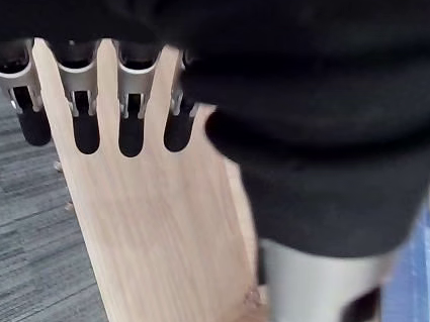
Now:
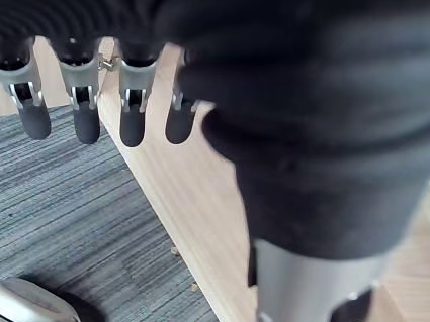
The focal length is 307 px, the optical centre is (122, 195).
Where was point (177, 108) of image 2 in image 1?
on the gripper
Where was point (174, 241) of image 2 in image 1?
[60, 157]
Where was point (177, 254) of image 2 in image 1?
[59, 170]
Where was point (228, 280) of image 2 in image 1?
[100, 203]
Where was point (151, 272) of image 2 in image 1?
[24, 179]
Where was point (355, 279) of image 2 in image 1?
on the gripper
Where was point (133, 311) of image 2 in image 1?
out of view
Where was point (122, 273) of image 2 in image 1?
out of view
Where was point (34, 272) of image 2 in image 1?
out of view
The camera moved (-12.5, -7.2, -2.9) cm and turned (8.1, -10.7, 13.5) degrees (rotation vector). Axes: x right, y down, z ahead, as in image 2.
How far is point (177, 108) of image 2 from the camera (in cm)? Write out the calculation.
Same point in image 1: it moves with the camera, so can't triangulate
Depth ≈ 12.9 cm
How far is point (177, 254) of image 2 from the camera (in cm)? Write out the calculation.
Same point in image 1: (59, 170)
Lens distortion: small
Corrected for the turn = (59, 170) rotated by (-8.1, 10.7, -13.5) degrees = (118, 222)
Parallax in x = 118 - 177 = -59 px
Pixels from centre = 118 - 122 = -4 px
Depth = (focal length × move right - pixels from centre × move ahead) / parallax = (307 × (-12.5) - (-4) × (-2.9)) / (-59) = (-3837.5 - 11.6) / (-59) = -3849.1 / (-59) = 65.2 cm
